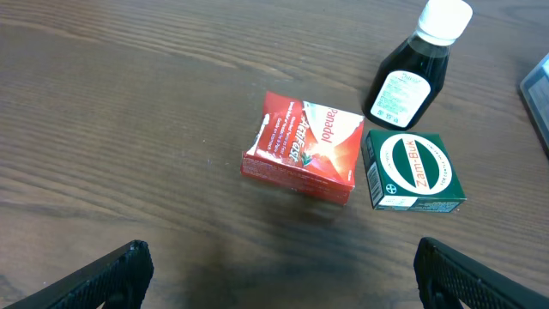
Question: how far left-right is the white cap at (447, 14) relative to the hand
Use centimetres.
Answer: right: 11.6

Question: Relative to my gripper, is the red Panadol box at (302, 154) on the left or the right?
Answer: right

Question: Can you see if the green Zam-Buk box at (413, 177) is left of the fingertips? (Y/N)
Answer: N

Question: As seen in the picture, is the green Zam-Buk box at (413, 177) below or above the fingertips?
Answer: above

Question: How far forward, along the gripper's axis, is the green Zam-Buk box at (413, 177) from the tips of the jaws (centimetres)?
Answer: 11.1

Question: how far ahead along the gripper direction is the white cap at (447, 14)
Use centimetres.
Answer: 13.9

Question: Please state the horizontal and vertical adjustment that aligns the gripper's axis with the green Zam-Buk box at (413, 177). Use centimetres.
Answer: right: 10.4 / down: 3.6

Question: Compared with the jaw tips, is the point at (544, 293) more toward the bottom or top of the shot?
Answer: bottom

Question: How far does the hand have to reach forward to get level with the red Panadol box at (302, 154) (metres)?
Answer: 0.115

